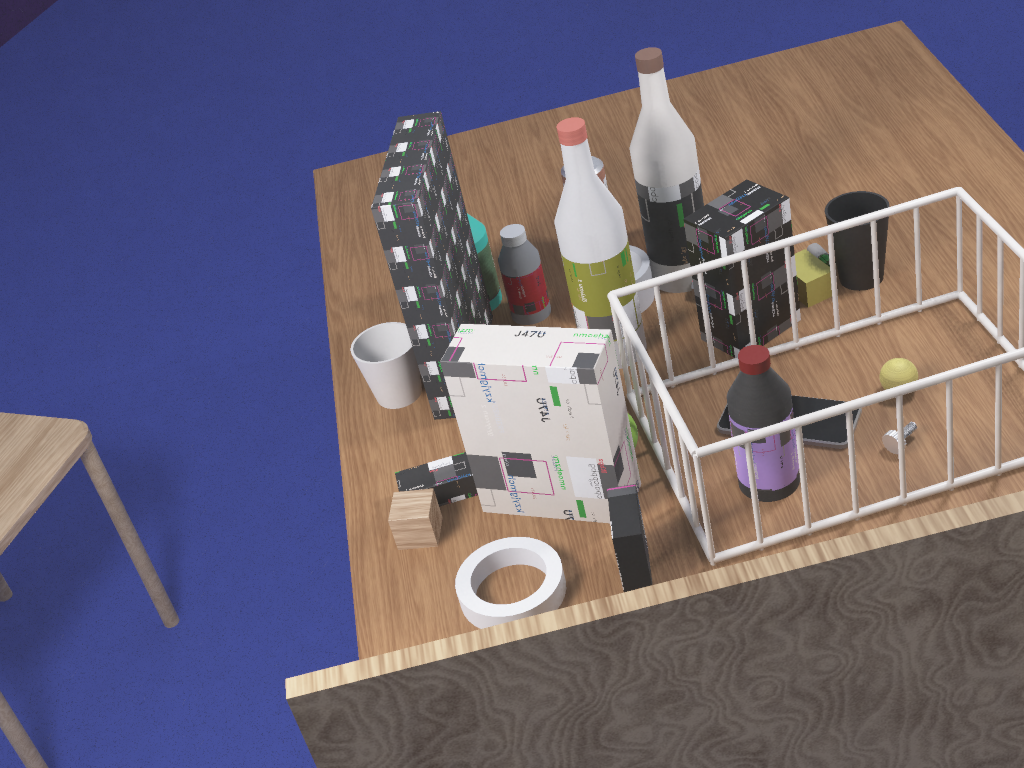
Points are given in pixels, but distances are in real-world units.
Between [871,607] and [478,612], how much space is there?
421 millimetres

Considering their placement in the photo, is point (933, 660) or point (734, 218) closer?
point (933, 660)

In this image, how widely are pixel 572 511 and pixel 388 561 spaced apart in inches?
7.78

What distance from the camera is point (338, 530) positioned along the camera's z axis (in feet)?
9.081

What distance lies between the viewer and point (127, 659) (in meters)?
2.611

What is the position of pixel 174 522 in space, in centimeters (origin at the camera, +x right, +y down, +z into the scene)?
(-65.8, 27.0, 288.1)

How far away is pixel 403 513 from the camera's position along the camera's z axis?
1.516m

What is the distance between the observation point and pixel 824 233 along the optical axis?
158.0 centimetres

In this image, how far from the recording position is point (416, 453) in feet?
5.431

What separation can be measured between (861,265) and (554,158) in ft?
1.857

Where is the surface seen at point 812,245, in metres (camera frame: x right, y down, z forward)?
(0.365, -0.168, 1.795)

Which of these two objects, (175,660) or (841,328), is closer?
(841,328)

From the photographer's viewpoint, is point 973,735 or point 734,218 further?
point 734,218

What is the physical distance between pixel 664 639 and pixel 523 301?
0.739 metres

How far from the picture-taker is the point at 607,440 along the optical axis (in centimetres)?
143.1

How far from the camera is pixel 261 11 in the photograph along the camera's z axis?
482.8cm

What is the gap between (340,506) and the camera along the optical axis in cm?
282.0

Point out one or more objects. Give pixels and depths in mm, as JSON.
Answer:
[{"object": "box", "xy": [429, 247], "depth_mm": 1545}]
